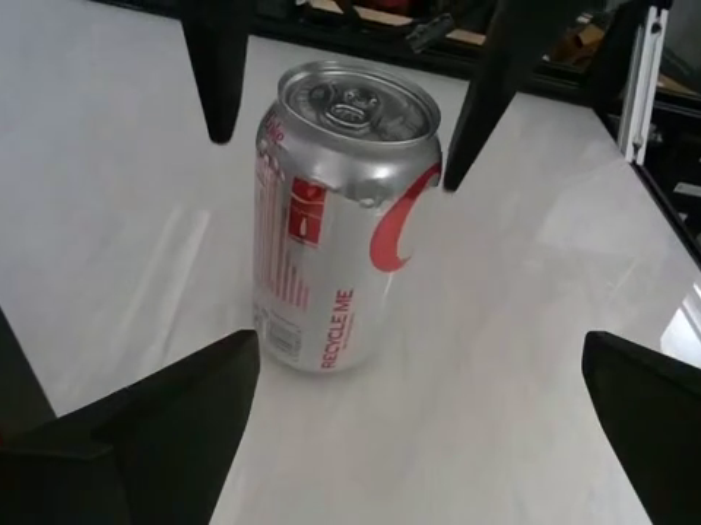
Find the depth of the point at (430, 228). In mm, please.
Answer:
323 millimetres.
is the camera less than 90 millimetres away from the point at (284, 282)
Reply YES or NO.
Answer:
NO.
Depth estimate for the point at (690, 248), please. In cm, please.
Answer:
36 centimetres.
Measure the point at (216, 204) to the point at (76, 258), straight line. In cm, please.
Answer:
8 centimetres.
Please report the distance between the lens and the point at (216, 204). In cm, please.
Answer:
30 centimetres.
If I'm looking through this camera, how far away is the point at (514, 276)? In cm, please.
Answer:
30 centimetres.
